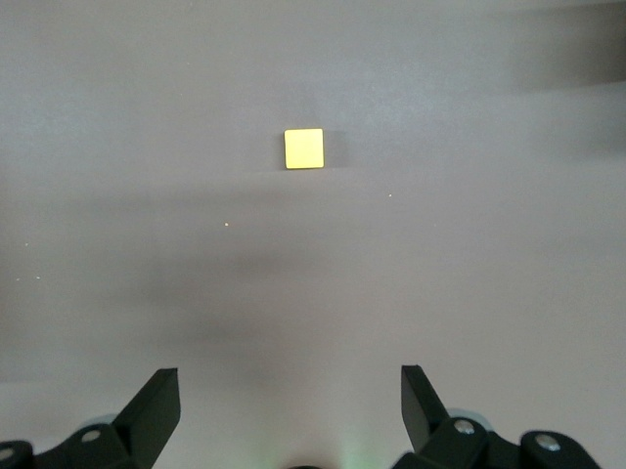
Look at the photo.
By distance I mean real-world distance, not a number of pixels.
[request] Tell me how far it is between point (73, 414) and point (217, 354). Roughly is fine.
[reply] about 29 centimeters
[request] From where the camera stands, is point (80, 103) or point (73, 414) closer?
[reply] point (80, 103)
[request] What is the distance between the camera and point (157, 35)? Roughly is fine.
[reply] about 50 centimeters
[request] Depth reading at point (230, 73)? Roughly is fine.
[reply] about 52 centimeters
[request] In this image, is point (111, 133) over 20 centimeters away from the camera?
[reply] yes
